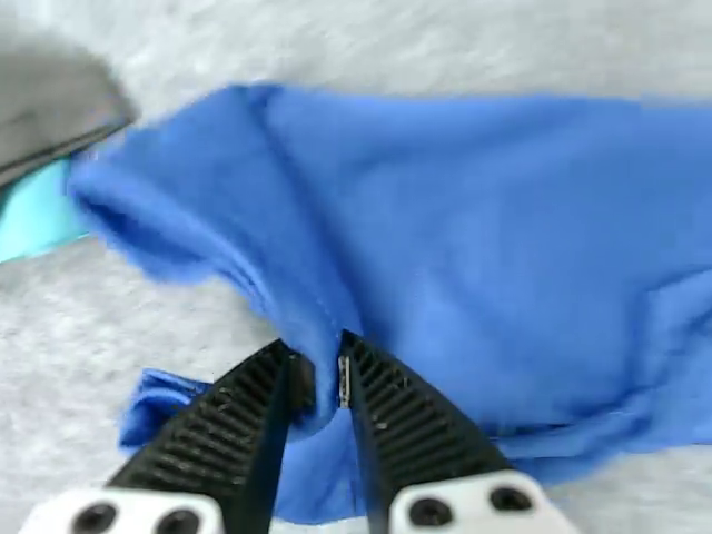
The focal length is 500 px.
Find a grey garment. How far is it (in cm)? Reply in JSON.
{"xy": [62, 102], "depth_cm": 17.3}
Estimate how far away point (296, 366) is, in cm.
11.8
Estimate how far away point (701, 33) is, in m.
0.184
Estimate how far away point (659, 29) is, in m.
0.183
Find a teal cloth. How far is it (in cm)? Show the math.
Position in the image: (40, 221)
Edge pixels: (25, 175), (45, 252)
Span in the image = sqrt((45 - 25)**2 + (252 - 175)**2) = 80 px
Actual span ~ 2.6 cm
Distance = focal length * actual span / span in the image = 500 * 2.6 / 80 = 16.2 cm
